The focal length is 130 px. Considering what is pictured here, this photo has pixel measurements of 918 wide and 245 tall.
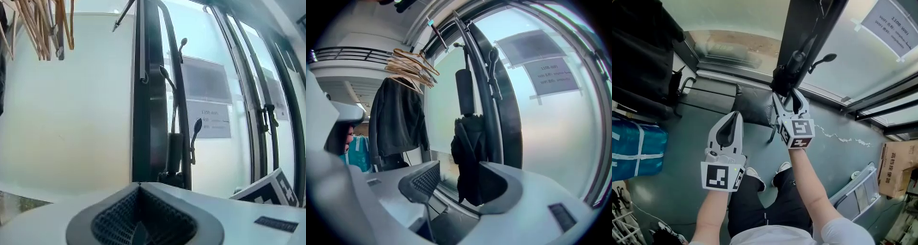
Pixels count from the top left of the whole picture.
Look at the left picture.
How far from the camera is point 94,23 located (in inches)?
27.04

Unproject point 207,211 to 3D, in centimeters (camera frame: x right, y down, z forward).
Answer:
(3.3, 5.1, 6.5)

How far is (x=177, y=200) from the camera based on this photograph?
3.09 inches

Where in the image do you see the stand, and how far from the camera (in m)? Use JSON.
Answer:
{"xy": [183, 126], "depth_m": 0.309}

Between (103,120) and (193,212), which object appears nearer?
(193,212)

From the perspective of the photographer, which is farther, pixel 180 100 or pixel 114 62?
pixel 114 62

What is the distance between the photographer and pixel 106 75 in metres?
0.630

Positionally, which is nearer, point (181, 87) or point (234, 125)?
point (181, 87)

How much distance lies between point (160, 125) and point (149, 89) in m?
0.172

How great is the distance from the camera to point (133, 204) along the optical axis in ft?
0.302

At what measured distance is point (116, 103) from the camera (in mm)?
615

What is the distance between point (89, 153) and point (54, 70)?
1.645 feet

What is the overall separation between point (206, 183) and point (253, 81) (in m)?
0.863

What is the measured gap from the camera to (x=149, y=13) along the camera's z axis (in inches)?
30.34

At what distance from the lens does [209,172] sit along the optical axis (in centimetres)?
65.4

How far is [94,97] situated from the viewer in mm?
592

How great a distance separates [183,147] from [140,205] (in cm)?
21.2

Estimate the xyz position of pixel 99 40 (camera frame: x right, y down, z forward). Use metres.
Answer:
(-0.317, -0.509, 0.667)
